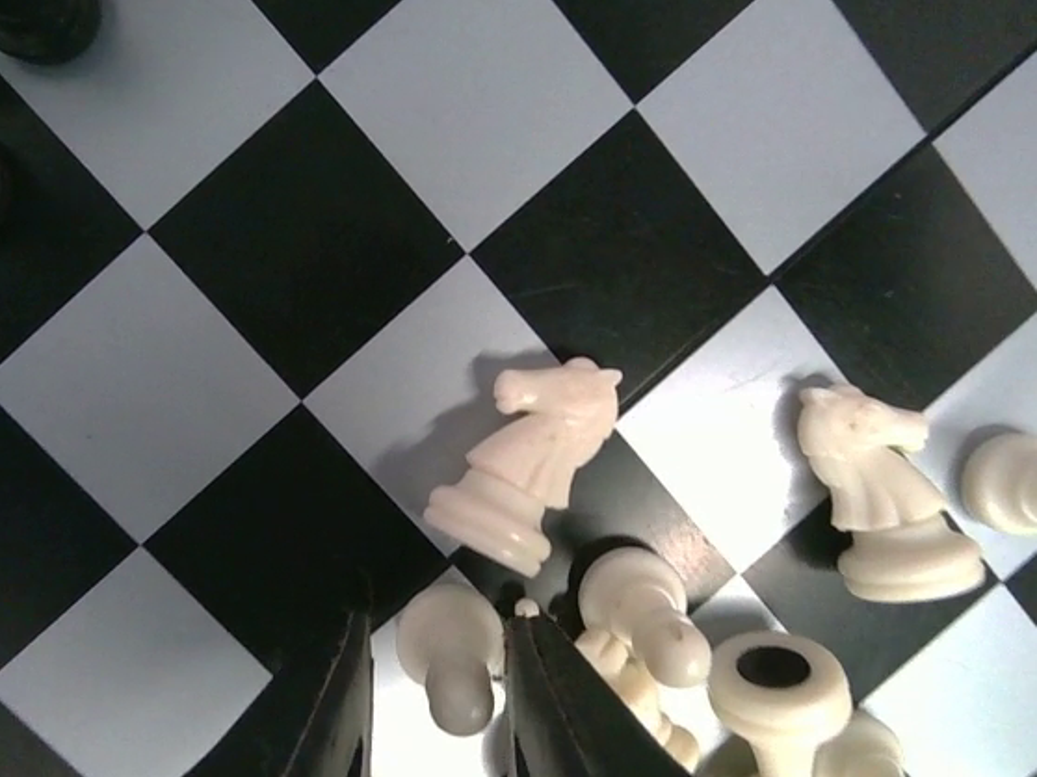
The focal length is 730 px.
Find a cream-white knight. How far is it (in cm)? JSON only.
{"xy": [523, 469], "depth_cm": 9.6}
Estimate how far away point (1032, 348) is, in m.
0.112
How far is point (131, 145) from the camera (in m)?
0.098
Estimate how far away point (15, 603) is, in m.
0.105
